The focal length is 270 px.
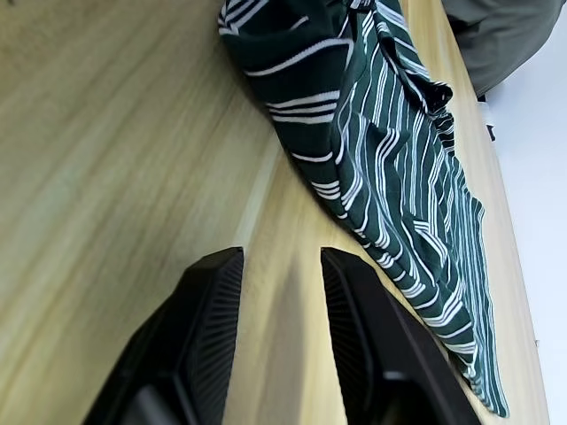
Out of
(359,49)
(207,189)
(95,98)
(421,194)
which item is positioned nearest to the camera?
(95,98)

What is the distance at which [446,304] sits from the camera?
22.0cm

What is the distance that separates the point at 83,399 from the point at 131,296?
28 mm

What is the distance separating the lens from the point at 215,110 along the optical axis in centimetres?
12.0

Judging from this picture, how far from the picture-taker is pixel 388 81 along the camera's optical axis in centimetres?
24.4

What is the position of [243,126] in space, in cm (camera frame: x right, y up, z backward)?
(-2.0, 5.0, -13.0)

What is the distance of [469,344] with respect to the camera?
237 mm

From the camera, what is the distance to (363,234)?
0.172 meters

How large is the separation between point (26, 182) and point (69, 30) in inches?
2.07

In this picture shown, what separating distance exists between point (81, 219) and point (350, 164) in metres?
0.135

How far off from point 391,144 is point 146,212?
198 mm

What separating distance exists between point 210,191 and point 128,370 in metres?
0.073

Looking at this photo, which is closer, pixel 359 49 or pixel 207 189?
pixel 207 189

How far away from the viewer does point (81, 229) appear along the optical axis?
0.252 ft

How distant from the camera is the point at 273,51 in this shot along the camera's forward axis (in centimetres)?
12.0

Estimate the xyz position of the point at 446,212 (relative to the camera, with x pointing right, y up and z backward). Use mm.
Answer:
(177, 19, -294)

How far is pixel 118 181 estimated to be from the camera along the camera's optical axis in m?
0.086

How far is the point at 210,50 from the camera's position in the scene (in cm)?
12.4

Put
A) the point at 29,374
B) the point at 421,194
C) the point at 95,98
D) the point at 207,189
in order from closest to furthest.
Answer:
the point at 29,374
the point at 95,98
the point at 207,189
the point at 421,194

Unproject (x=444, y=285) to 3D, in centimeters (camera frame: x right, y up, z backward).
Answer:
(13.4, -4.7, -22.5)

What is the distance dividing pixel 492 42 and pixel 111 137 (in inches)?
47.75

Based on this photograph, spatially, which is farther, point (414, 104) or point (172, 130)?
point (414, 104)

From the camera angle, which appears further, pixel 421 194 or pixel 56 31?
pixel 421 194
